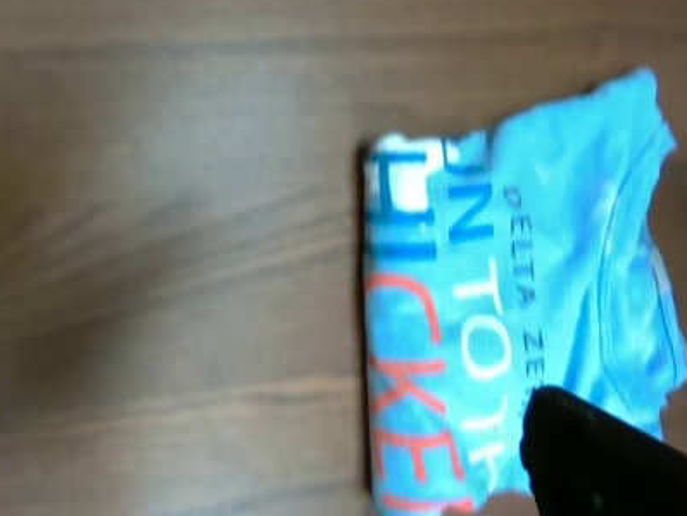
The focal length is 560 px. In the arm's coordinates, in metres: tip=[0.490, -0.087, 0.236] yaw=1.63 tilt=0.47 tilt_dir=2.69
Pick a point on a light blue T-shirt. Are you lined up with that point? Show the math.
Light blue T-shirt: pixel (522, 297)
Spot straight below the gripper: (160, 245)
Offset right in the image ≈ 0.219 m
Offset up in the image ≈ -0.033 m
Image right, in the arm's axes = (cos(yaw), sin(yaw)) = (cos(1.63), sin(1.63)) = (-0.059, 0.998)
Image up, in the arm's axes = (-sin(yaw), cos(yaw)) = (-0.998, -0.059)
Move = offset right * image right + offset up * image up = 0.219 * (-0.059, 0.998) + (-0.033) * (-0.998, -0.059) = (0.020, 0.221) m
Goal = tip + move = (0.490, -0.087) + (0.020, 0.221) = (0.510, 0.134) m
Distance to move = sqrt(0.020^2 + 0.221^2) = 0.222 m
Lined up (within 0.02 m)? 0.222 >= 0.02, so no
